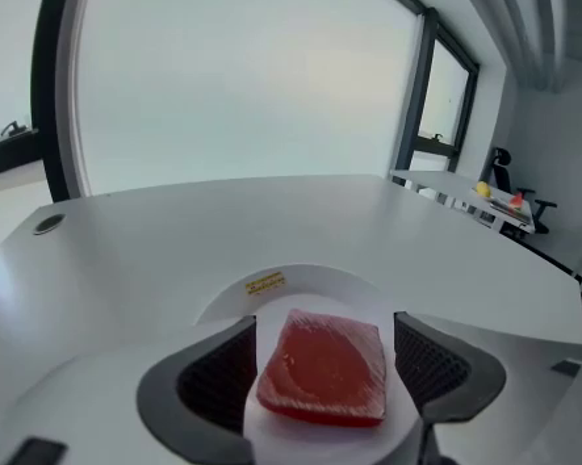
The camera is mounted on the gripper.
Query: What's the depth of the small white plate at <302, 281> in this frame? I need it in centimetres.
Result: 18 centimetres
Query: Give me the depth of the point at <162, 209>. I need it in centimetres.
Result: 31 centimetres
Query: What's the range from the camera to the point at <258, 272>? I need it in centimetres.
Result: 17 centimetres
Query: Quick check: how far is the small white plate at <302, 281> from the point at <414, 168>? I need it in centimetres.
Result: 147 centimetres
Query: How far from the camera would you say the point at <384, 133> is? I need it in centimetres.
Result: 99 centimetres
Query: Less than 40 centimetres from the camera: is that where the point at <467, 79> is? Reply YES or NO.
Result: NO
